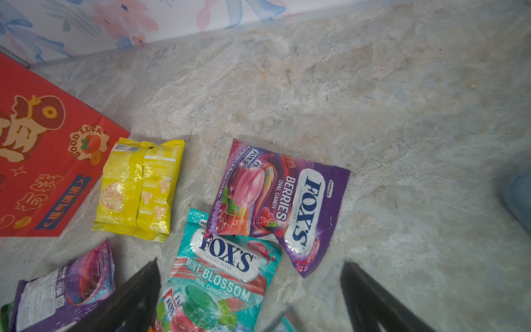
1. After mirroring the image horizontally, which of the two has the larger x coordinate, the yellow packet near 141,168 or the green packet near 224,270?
The yellow packet
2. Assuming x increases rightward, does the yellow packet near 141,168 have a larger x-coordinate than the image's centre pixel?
No
